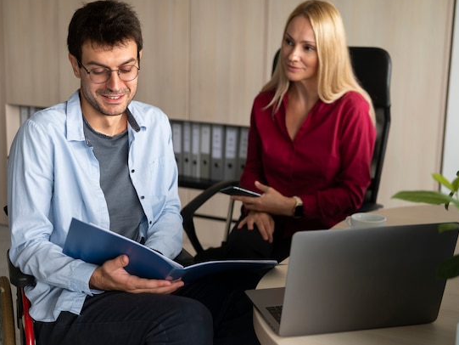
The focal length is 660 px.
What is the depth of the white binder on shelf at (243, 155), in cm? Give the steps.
Opposite edges: (242, 127), (239, 177)
Physical size: about 27.1 cm
Apparent size = sqrt((242 - 239)^2 + (177 - 127)^2) = 50 px
Depth = focal length * physical size / apparent size = 660 * 27.1 / 50 = 357.7 cm
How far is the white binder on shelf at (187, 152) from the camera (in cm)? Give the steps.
Opposite edges: (186, 122), (186, 175)
Physical size: about 29.7 cm
Apparent size = 175 - 122 = 53 px
Depth = focal length * physical size / apparent size = 660 * 29.7 / 53 = 369.8 cm
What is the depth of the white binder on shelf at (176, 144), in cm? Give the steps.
Opposite edges: (175, 121), (180, 175)
Physical size: about 30.6 cm
Apparent size = sqrt((180 - 175)^2 + (175 - 121)^2) = 54 px
Depth = focal length * physical size / apparent size = 660 * 30.6 / 54 = 374.0 cm
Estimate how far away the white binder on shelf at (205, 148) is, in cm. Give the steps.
Opposite edges: (205, 124), (204, 178)
Physical size: about 29.6 cm
Apparent size = sqrt((205 - 204)^2 + (178 - 124)^2) = 54 px
Depth = focal length * physical size / apparent size = 660 * 29.6 / 54 = 361.8 cm
